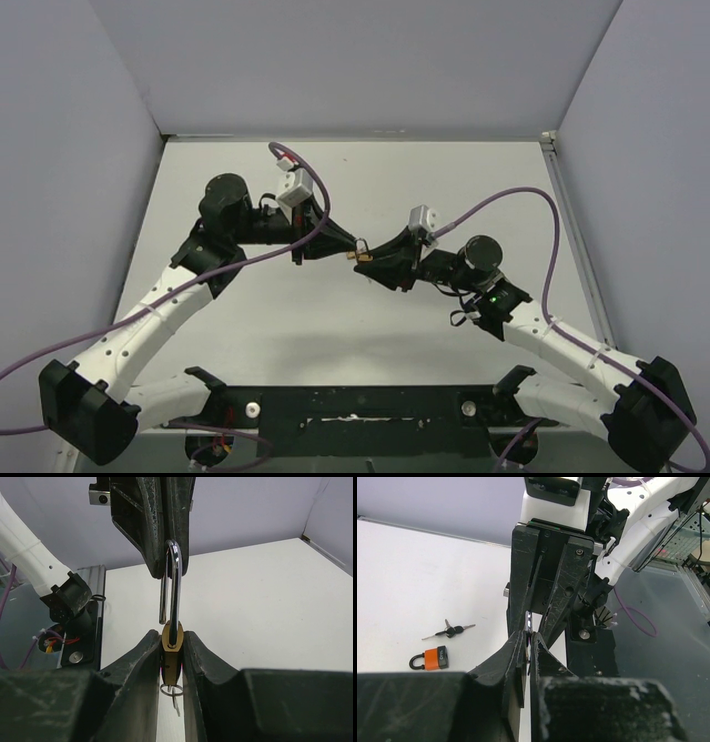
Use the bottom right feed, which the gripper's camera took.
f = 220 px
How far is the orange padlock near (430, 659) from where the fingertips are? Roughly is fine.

approximately 0.36 metres

